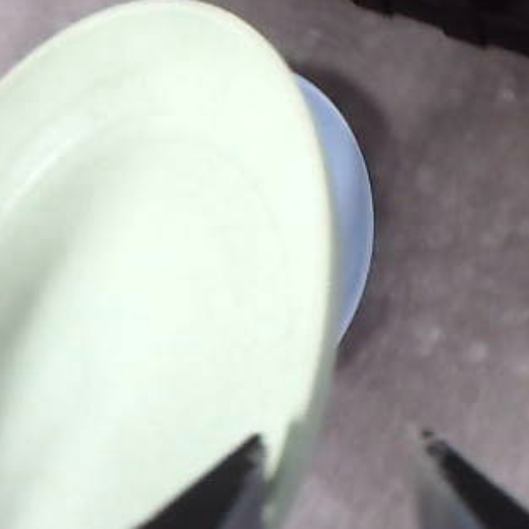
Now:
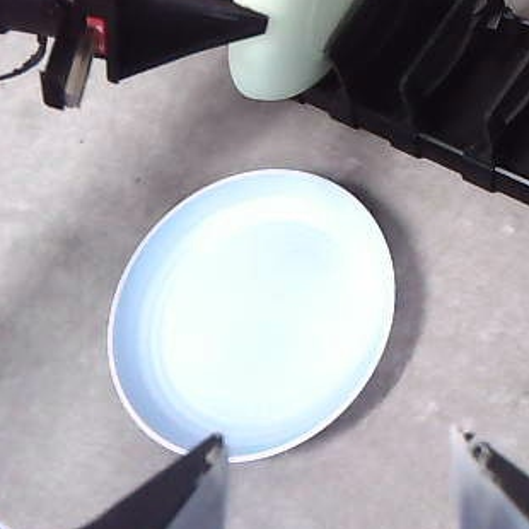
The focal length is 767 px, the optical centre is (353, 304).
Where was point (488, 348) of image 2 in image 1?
[496, 254]
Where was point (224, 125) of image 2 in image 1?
hidden
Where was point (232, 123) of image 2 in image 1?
hidden
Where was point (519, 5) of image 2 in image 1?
out of view
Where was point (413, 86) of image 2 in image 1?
out of view
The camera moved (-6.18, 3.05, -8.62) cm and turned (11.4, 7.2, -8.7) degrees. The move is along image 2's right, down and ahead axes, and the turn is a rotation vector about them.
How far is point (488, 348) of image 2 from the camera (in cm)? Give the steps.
Match in image 1: (496, 254)
Lens distortion: small
With the camera's turn undone = (496, 254) rotated by (-11.4, -7.2, 8.7) degrees = (393, 421)
Shift in x = 393 - 488 = -95 px
Pixels from centre = 393 - 353 = 40 px
Depth = (focal length * move right - pixels from centre * move ahead) / shift = (767 * (-6.18) - 40 * (-8.62)) / (-95) = (-4740.06 - (-344.8)) / (-95) = -4395.26 / (-95) = 46.3 cm
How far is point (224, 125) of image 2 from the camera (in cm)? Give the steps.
Match in image 1: hidden, so can't triangulate
Depth by eye ≈ 58.9 cm
